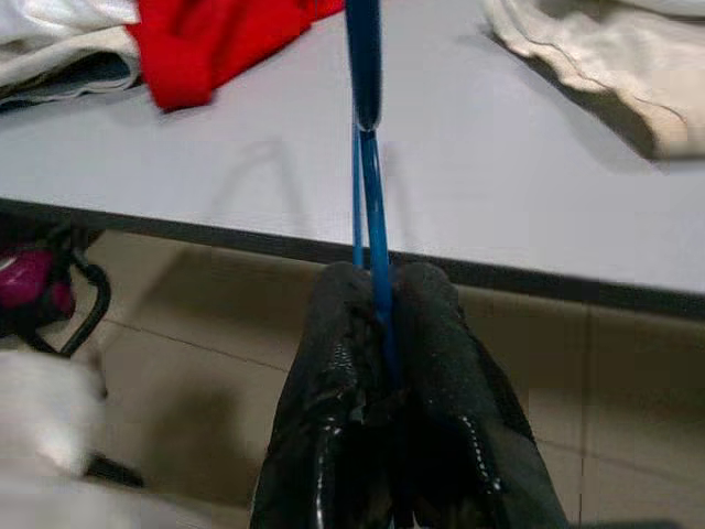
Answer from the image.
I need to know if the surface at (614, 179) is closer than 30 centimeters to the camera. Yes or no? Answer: Yes
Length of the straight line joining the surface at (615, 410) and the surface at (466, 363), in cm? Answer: That's roughly 89.6 centimeters.
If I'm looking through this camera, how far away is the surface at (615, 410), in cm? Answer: Somewhere near 79.3 centimeters.
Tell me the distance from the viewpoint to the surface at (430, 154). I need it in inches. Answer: About 8.0 inches.
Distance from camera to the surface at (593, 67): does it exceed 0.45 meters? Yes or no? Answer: No
